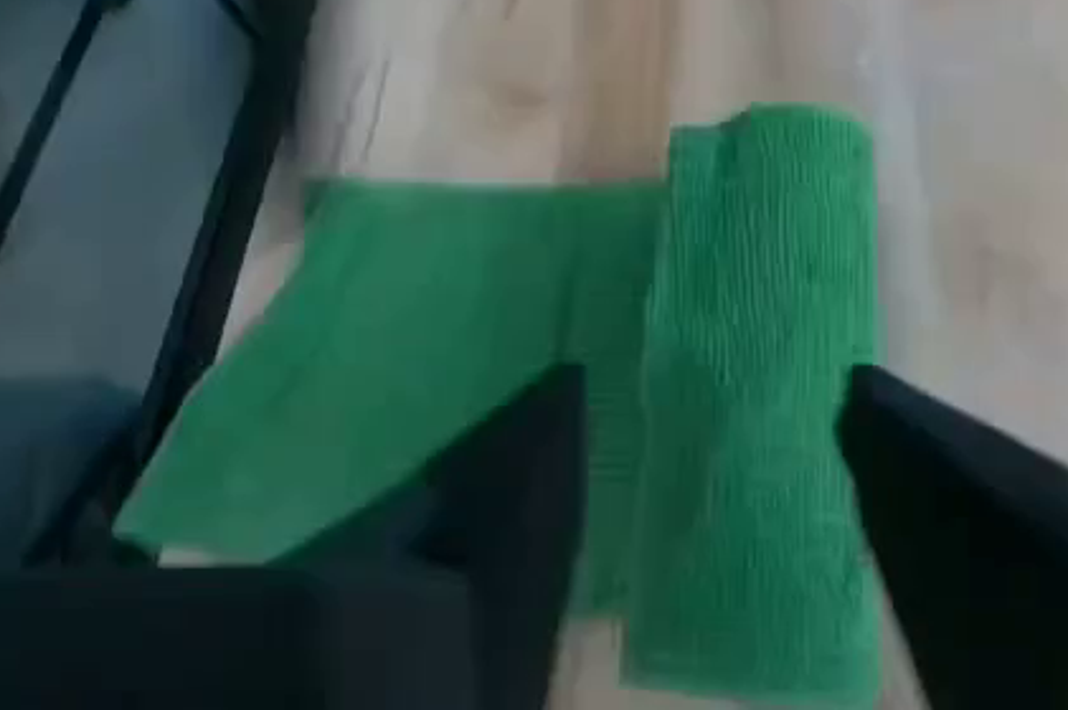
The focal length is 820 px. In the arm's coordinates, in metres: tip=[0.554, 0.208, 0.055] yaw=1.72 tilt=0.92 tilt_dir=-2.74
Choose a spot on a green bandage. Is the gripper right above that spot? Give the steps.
Green bandage: at (744, 381)
Spot straight below the gripper: (787, 490)
Offset right in the image ≈ -0.007 m
Offset up in the image ≈ 0.021 m
Image right, in the arm's axes = (cos(yaw), sin(yaw)) = (cos(1.72), sin(1.72)) = (-0.149, 0.989)
Image up, in the arm's axes = (-sin(yaw), cos(yaw)) = (-0.989, -0.149)
Move = offset right × image right + offset up × image up = -0.007 × (-0.149, 0.989) + 0.021 × (-0.989, -0.149) = (-0.020, -0.010) m
Goal = tip + move = (0.554, 0.208) + (-0.020, -0.010) = (0.534, 0.198) m
Distance to move = √((-0.020)² + (-0.010)²) = 0.022 m
Lined up (within 0.02 m)? 0.022 ≥ 0.02, so no
